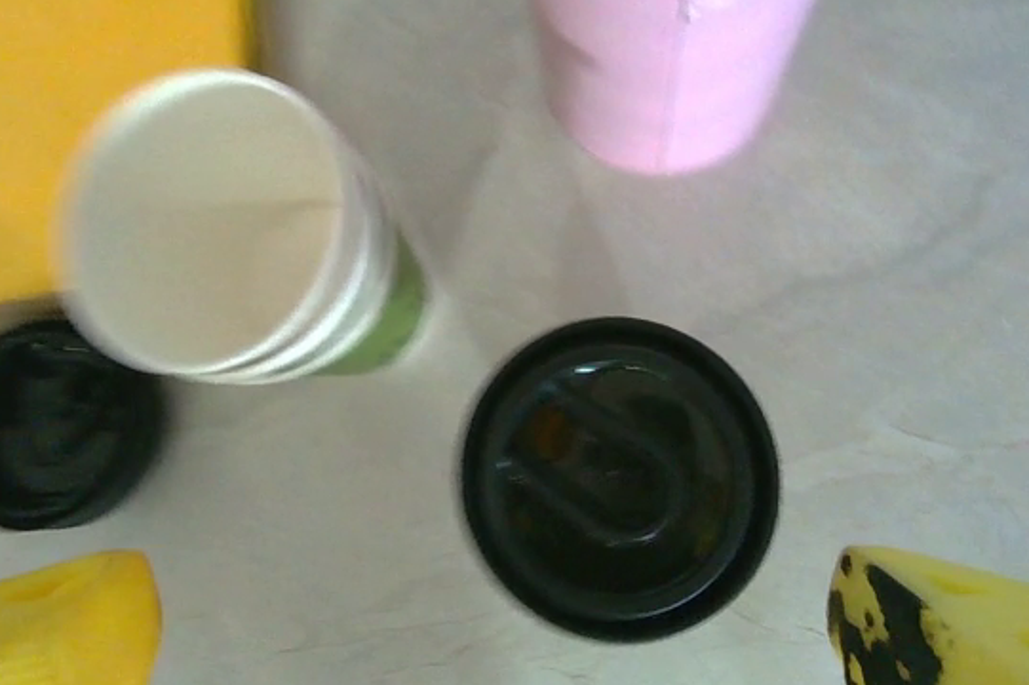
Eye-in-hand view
Judging by the image, how wide do you think the lid at x=622, y=480 is? Report lengths in millimeters. Answer in JSON.
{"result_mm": 85}
